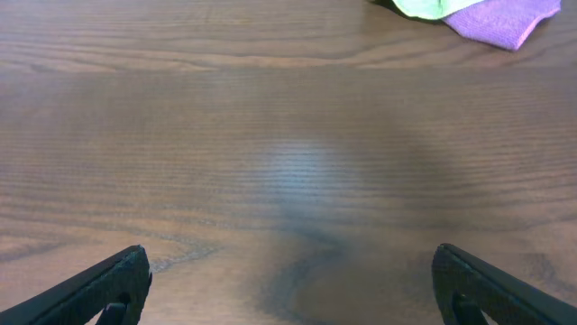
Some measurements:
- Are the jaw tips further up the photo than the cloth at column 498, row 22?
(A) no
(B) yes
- (A)
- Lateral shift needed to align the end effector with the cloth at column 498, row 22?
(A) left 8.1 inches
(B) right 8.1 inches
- (B)
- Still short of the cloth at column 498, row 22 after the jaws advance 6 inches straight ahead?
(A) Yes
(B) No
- (A)
